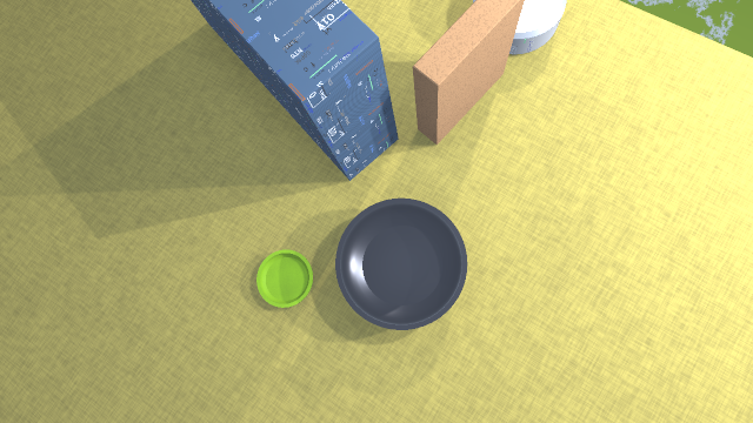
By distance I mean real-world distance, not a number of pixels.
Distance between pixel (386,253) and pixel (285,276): 3.8 inches
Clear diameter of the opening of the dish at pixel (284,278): 1.8 inches
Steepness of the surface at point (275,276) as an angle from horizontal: 0 deg
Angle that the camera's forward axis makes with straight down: 14 deg
